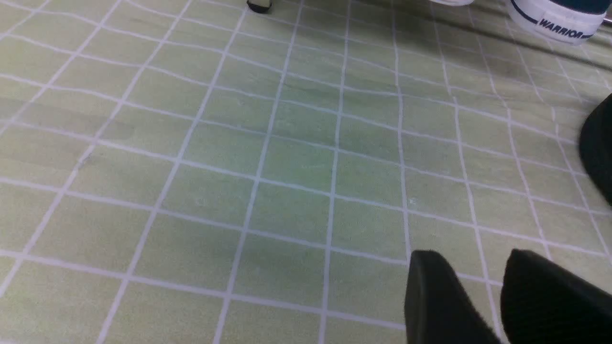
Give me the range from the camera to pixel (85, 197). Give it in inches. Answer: 9.3
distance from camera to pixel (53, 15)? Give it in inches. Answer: 13.2
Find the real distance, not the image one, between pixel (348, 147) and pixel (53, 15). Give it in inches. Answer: 9.9
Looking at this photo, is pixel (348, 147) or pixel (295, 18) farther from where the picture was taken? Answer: pixel (295, 18)
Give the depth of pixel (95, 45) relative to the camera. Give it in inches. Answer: 12.7
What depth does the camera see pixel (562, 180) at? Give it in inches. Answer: 13.4
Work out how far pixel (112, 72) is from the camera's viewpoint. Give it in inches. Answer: 12.1
